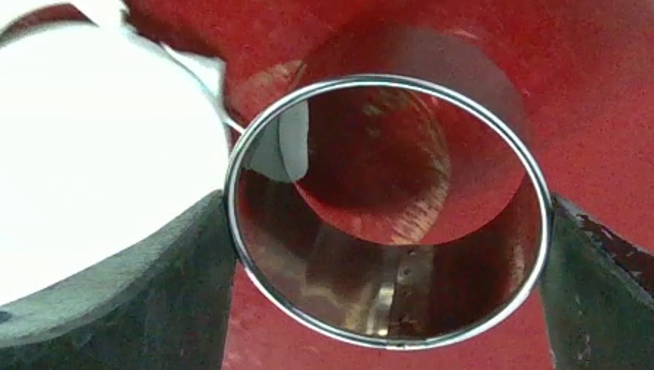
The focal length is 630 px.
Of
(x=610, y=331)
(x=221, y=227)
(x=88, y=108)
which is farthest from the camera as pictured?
(x=88, y=108)

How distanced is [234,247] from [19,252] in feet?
0.23

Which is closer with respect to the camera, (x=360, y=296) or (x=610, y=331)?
(x=610, y=331)

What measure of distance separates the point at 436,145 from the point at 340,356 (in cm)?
8.2

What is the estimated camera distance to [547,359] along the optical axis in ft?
0.73

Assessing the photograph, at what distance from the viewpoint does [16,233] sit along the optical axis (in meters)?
0.17

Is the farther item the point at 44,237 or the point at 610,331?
the point at 44,237

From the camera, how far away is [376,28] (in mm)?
152

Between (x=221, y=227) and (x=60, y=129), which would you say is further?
(x=60, y=129)

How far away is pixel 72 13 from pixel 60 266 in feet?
0.24

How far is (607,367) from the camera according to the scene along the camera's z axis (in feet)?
0.32

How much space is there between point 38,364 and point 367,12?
11.0 cm

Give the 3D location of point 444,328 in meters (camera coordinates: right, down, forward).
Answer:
(0.026, 0.032, 0.142)

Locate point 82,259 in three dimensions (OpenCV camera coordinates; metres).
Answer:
(-0.065, 0.019, 0.178)

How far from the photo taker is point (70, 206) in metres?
0.17

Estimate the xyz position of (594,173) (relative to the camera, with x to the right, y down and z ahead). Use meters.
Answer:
(0.080, -0.003, 0.182)

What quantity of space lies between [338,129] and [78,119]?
0.207ft

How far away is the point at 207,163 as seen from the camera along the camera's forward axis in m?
0.16

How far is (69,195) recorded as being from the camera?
0.544ft

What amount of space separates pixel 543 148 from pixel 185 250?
11.0 centimetres

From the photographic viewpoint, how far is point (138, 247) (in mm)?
111

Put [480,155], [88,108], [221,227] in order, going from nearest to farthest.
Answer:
[221,227]
[88,108]
[480,155]

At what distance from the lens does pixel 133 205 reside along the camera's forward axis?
169 millimetres
